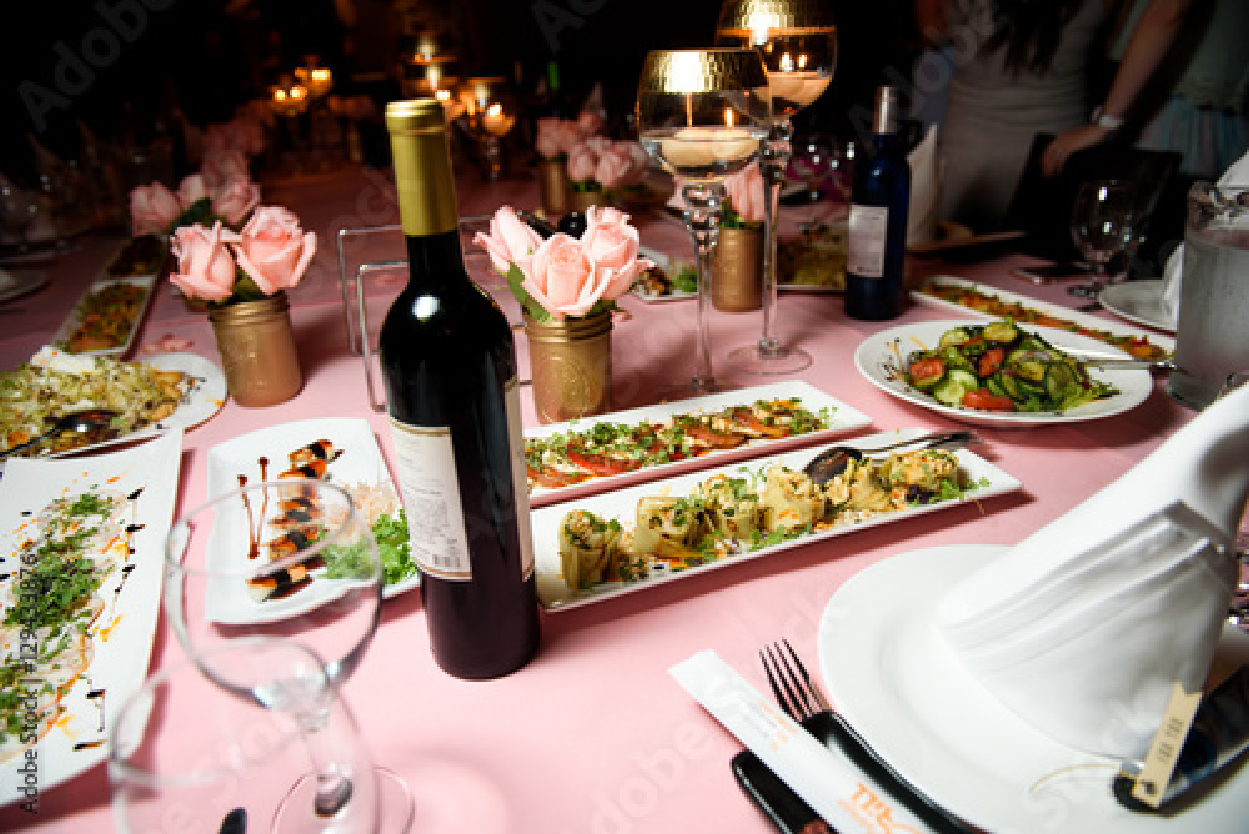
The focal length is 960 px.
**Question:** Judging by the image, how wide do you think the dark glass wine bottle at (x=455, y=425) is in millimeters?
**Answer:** 65 millimeters.

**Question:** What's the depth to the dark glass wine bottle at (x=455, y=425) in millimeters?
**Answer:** 489 millimeters.

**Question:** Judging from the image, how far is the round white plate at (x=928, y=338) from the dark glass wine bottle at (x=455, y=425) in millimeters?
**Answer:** 572 millimeters.

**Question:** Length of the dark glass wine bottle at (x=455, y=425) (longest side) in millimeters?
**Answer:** 299 millimeters.

